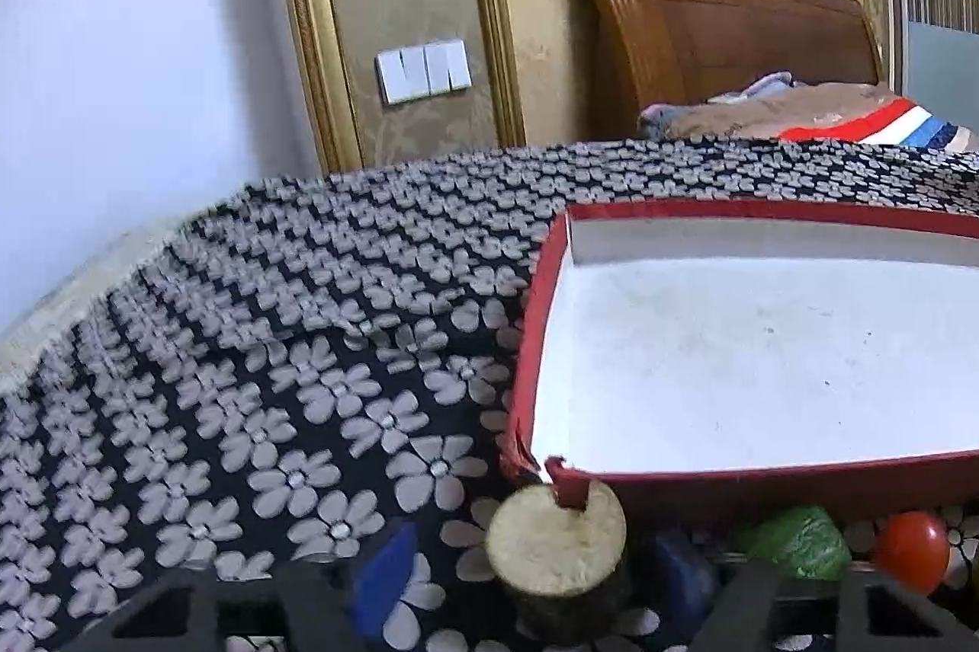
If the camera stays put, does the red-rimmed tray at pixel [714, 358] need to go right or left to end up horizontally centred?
Left.

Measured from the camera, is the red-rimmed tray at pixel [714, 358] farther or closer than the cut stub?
Farther.

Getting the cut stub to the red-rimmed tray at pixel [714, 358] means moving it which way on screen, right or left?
Right.

